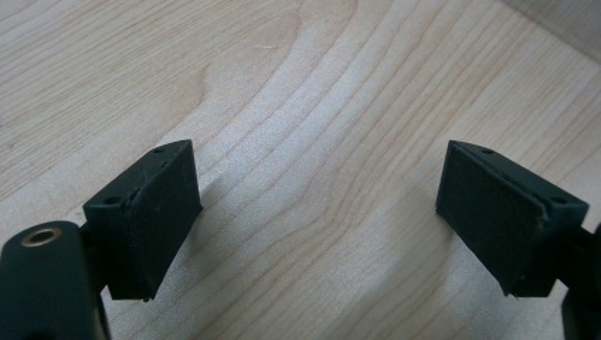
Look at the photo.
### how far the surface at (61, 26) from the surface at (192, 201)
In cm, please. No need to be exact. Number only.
11

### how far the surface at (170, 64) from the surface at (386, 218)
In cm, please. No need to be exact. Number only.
10

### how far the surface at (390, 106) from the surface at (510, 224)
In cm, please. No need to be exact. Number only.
7

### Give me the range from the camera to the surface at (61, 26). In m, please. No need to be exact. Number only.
0.13

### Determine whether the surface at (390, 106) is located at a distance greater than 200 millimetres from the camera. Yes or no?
No

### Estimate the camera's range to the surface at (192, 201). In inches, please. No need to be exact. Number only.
3

